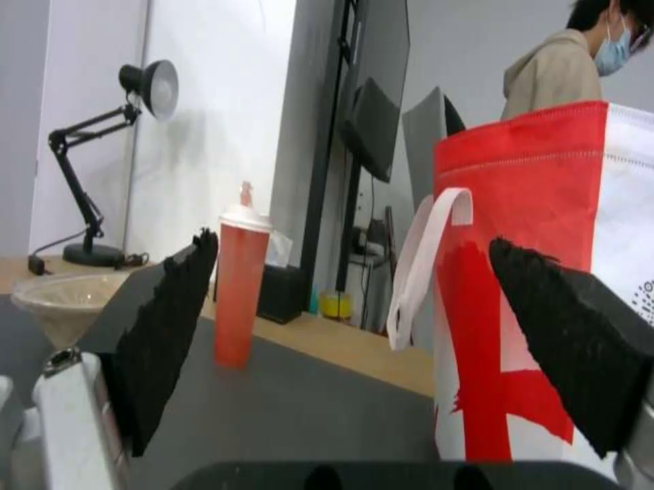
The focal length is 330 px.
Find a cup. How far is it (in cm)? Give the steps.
Location: (244, 226)
Opposite edges: (217, 285), (260, 288)
Apparent size = sqrt((260 - 217)^2 + (288 - 285)^2) = 43 px
True size ≈ 6.5 cm
Distance = focal length * true size / apparent size = 330 * 6.5 / 43 = 49.9 cm
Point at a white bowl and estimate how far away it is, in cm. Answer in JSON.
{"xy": [62, 312], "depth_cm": 40.6}
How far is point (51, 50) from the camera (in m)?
1.187
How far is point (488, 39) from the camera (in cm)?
263.3
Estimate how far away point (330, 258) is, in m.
1.526
